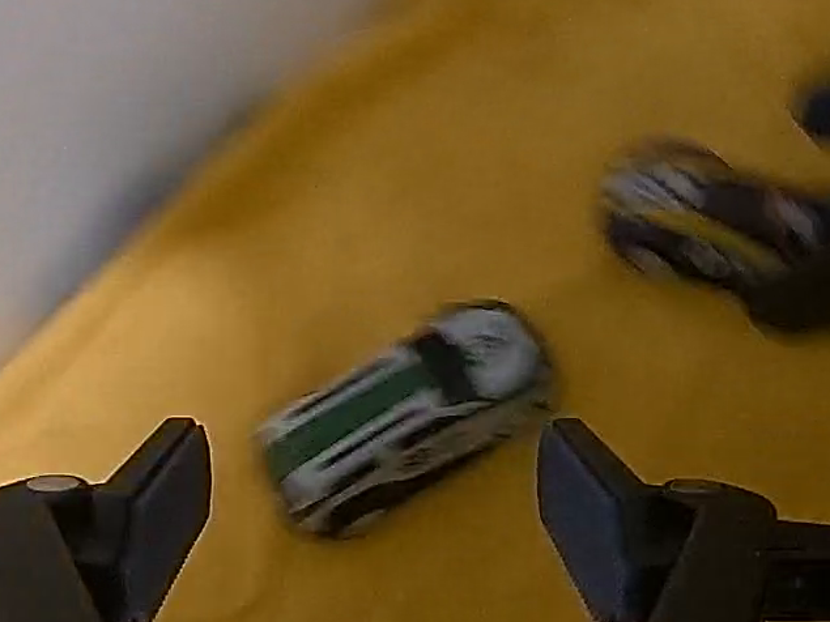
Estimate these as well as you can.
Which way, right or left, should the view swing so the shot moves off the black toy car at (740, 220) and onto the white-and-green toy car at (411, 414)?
left
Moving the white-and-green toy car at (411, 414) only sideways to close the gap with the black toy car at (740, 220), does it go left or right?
right
